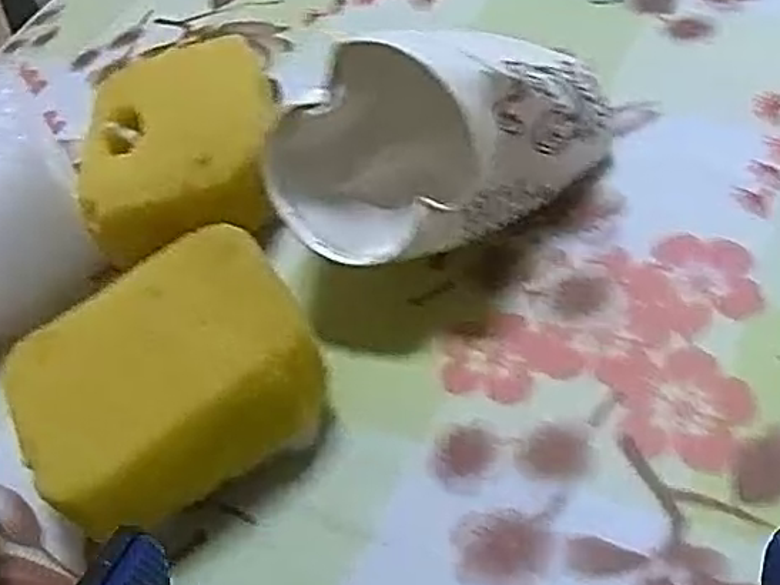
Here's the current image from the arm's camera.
Prompt: Moving the white paper cup at 417,143 only sideways to close the gap with the yellow sponge at 187,368, does it go right or left?
Response: left

Prompt: Answer false or true: the white paper cup at 417,143 is to the left of the yellow sponge at 187,368.
Response: false

Prompt: Trimming the image upward from its lower edge, which of the white paper cup at 417,143 or the yellow sponge at 187,368 is the last to be trimmed off?
Response: the white paper cup

